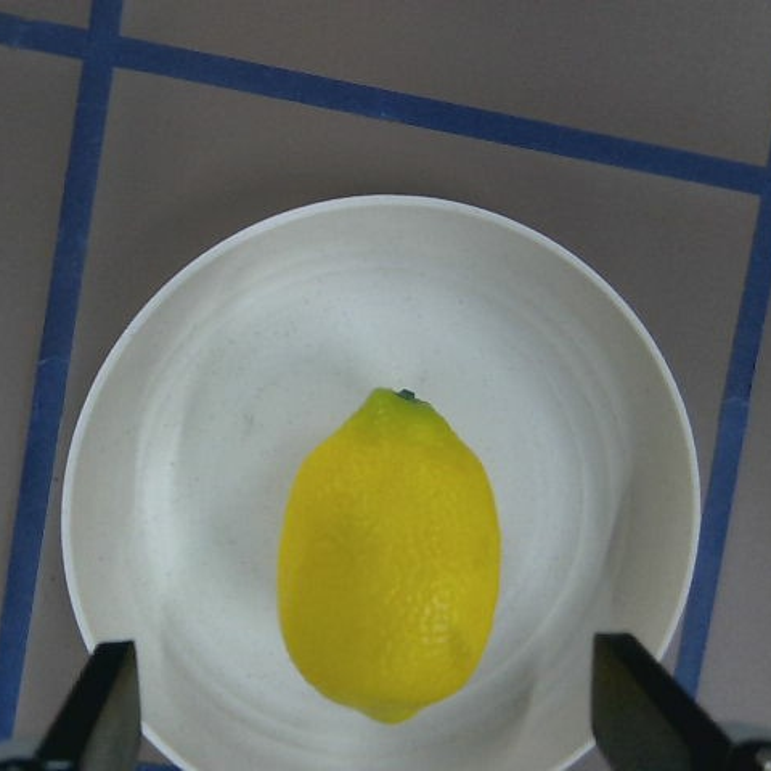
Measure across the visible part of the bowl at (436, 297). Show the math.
True size ≈ 20.0 cm
Edges: (65, 483), (697, 483)
Apparent size = 697 - 65 = 632 px
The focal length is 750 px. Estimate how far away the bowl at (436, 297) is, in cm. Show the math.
Depth = focal length · true size / apparent size = 750 · 20.0 / 632 = 23.7 cm
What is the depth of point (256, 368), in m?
0.248
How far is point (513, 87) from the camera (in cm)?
25.1
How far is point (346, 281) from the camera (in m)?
0.246
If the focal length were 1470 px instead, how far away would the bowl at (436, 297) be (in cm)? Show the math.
Depth = focal length · true size / apparent size = 1470 · 20.0 / 632 = 46.5 cm
